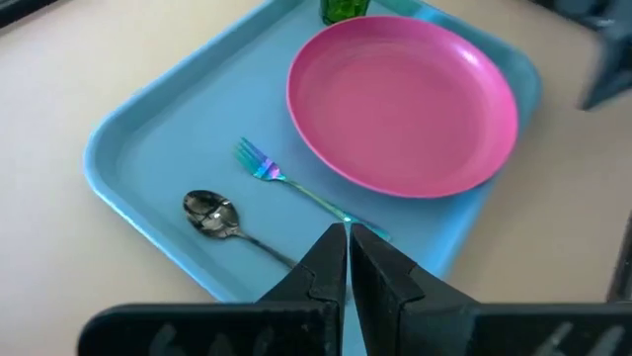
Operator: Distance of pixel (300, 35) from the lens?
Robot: 41.9 cm
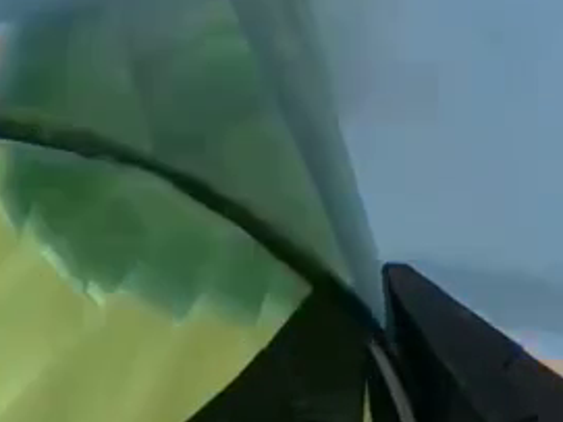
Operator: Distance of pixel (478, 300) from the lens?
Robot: 24.7 cm
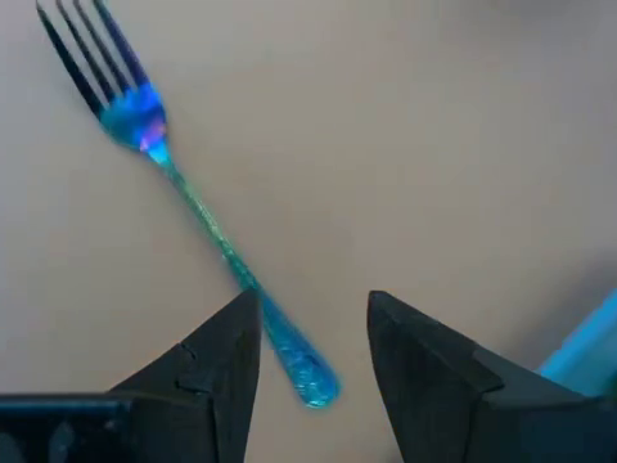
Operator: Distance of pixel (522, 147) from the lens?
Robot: 21.9 cm
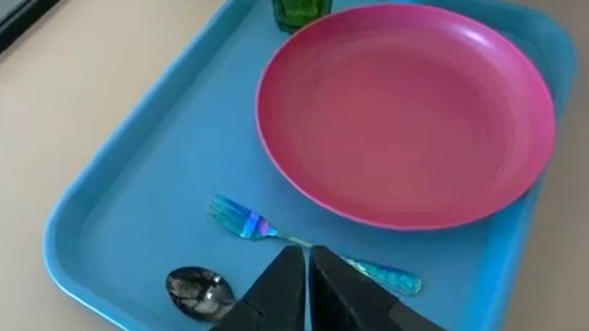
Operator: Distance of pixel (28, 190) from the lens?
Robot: 39.0 cm
